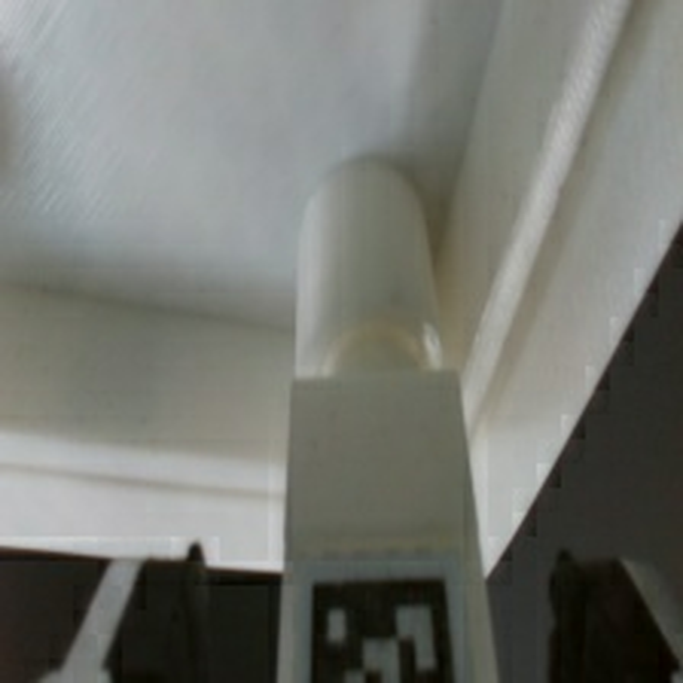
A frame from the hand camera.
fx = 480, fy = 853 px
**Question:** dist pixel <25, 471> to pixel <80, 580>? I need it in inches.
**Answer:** 3.4

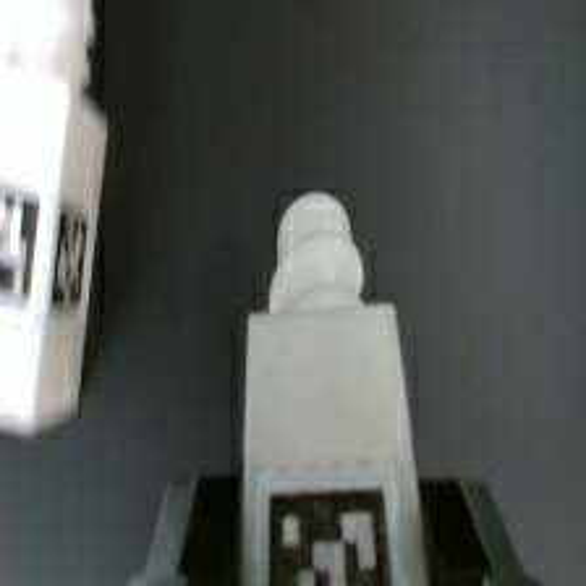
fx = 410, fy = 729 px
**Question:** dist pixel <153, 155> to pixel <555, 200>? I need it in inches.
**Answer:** 6.3

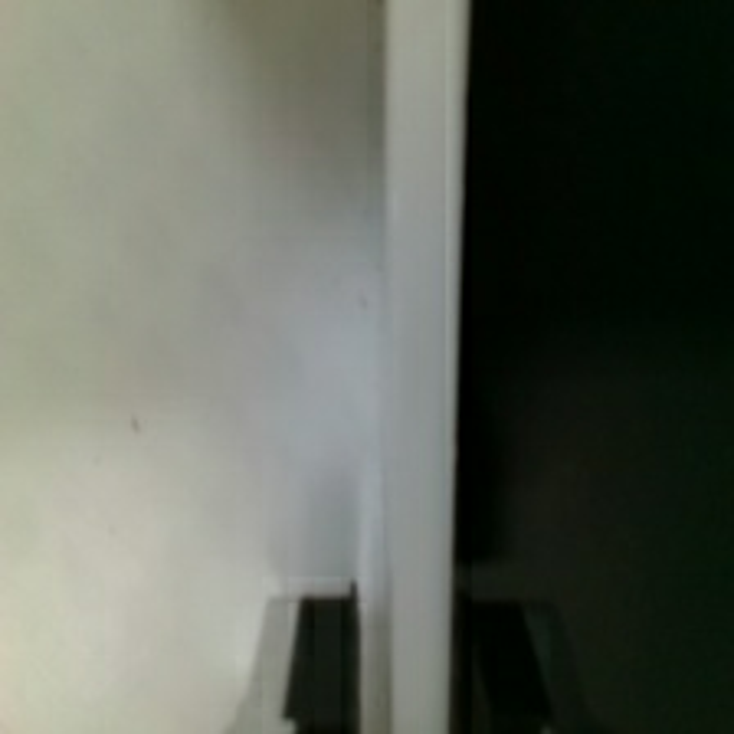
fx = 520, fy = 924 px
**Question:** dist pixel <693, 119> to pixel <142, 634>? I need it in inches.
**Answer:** 3.8

